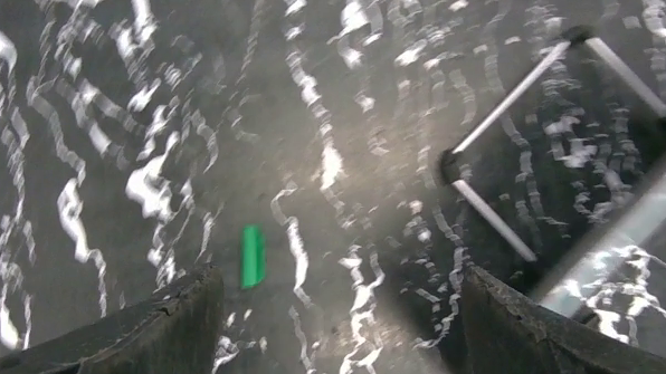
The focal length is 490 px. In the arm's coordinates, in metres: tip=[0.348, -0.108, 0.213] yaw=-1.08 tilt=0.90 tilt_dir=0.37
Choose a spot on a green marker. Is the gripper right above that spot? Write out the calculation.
Green marker: at (253, 239)
Going straight down, the gripper lands at: (300, 246)
Error right in the image ≈ -0.033 m
Error up in the image ≈ 0.005 m
Image right, in the arm's axes = (cos(yaw), sin(yaw)) = (cos(-1.08), sin(-1.08)) = (0.471, -0.882)
Image up, in the arm's axes = (-sin(yaw), cos(yaw)) = (0.882, 0.471)
Move = error right × image right + error up × image up = -0.033 × (0.471, -0.882) + 0.005 × (0.882, 0.471) = (-0.011, 0.031) m
Goal = tip + move = (0.348, -0.108) + (-0.011, 0.031) = (0.337, -0.077) m
Length of the move = √((-0.011)² + 0.031²) = 0.033 m
Lined up (within 0.02 m)? 0.033 ≥ 0.02, so no
